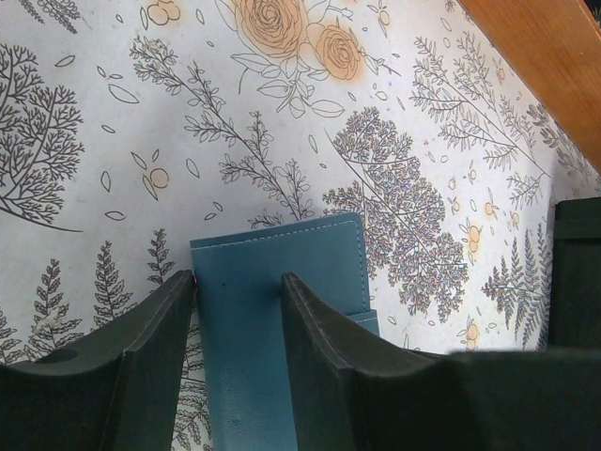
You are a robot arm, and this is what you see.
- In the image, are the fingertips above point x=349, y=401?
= Yes.
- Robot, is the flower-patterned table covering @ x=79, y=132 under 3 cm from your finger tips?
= No.
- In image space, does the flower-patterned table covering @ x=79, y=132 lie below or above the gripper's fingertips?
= Above.
